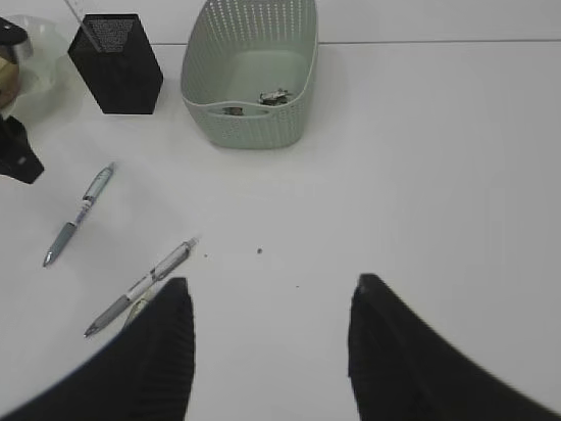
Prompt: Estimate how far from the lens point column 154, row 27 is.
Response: 77.1 cm.

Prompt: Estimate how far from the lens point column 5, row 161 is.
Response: 42.1 cm.

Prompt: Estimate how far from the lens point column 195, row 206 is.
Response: 59.2 cm.

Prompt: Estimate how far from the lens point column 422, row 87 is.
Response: 64.8 cm.

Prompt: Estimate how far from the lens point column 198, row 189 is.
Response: 60.4 cm.

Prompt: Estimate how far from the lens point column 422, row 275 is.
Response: 51.7 cm.

